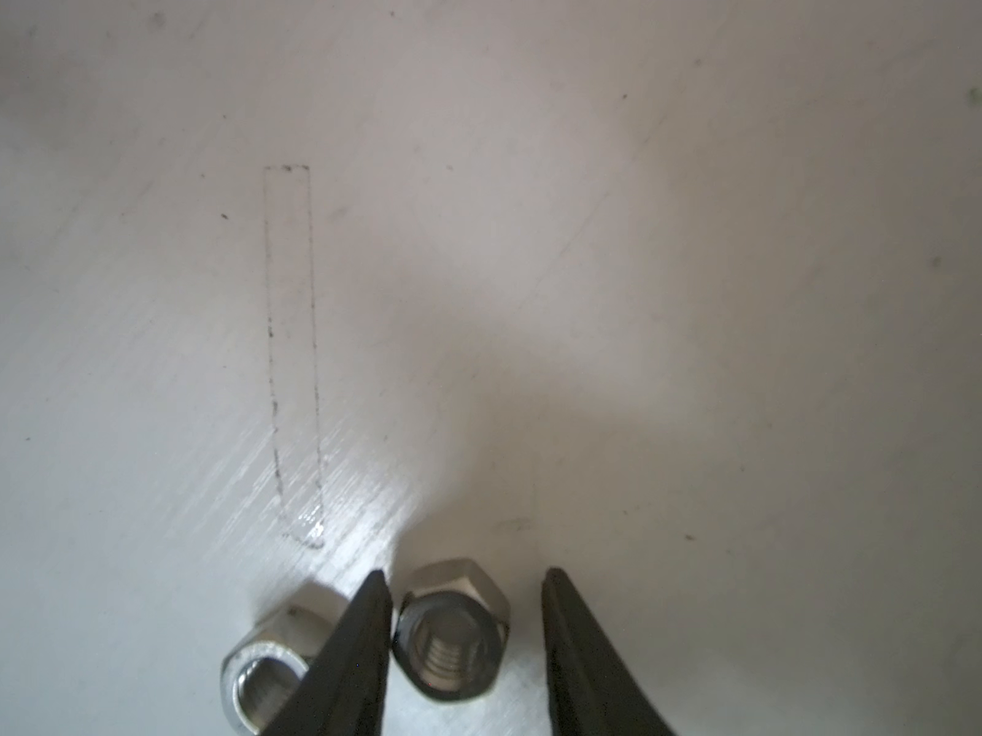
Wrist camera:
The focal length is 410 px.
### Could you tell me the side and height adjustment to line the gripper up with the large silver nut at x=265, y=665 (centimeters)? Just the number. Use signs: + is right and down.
(-4.6, +1.6)

